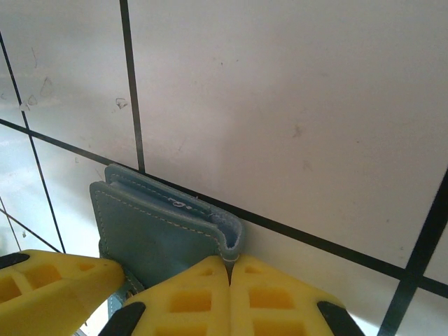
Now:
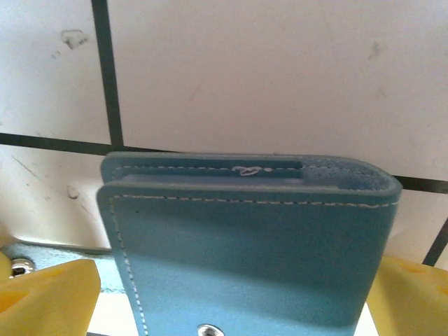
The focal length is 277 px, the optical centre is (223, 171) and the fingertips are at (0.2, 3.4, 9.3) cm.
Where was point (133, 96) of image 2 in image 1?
[148, 140]
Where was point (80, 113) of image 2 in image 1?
[123, 146]
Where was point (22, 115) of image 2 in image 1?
[98, 142]
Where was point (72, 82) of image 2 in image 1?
[120, 127]
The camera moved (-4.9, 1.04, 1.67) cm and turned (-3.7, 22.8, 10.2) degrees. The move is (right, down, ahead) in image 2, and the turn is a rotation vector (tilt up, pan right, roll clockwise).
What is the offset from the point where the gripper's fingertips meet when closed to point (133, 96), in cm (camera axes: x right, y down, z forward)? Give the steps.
Same point in image 1: (148, 140)
Lens distortion: small
Without the rotation = (148, 140) rotated by (3.7, -22.8, -10.2) degrees = (-2, 141)
Shift in x = -2 - 133 = -135 px
Pixels from centre = -2 - 223 = -225 px
Depth = (focal length · move right - pixels from centre · move ahead) / shift = (277 · (-4.9) - (-225) · 1.67) / (-135) = (-1357.3 - (-375.75)) / (-135) = -981.55 / (-135) = 7.3 cm
Right of the camera = (x - centre x) · depth / focal length = (133 - 223) · 7.3 / 277 = -2.4 cm
Down from the camera = (y - centre y) · depth / focal length = (96 - 171) · 7.3 / 277 = -2.0 cm
Offset = (right, down, depth) - fingertips = (-2.4, -2.0, 7.3) - (0.2, 3.4, 9.3) = (-2.6, -5.4, -2.0) cm
If I closed now, would that point be between the fingertips? no
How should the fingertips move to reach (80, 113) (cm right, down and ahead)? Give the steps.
Same point in image 1: (123, 146)
Lens distortion: small
Without the rotation = (123, 146) rotated by (3.7, -22.8, -10.2) degrees = (-39, 153)
Shift in x = -39 - 80 = -119 px
Pixels from centre = -39 - 223 = -262 px
Depth = (focal length · move right - pixels from centre · move ahead) / shift = (277 · (-4.9) - (-262) · 1.67) / (-119) = (-1357.3 - (-437.54)) / (-119) = -919.76 / (-119) = 7.7 cm
Right of the camera = (x - centre x) · depth / focal length = (80 - 223) · 7.7 / 277 = -4.0 cm
Down from the camera = (y - centre y) · depth / focal length = (113 - 171) · 7.7 / 277 = -1.6 cm
Offset = (right, down, depth) - fingertips = (-4.0, -1.6, 7.7) - (0.2, 3.4, 9.3) = (-4.2, -5.0, -1.6) cm
If I closed now, would that point be between the fingertips? no
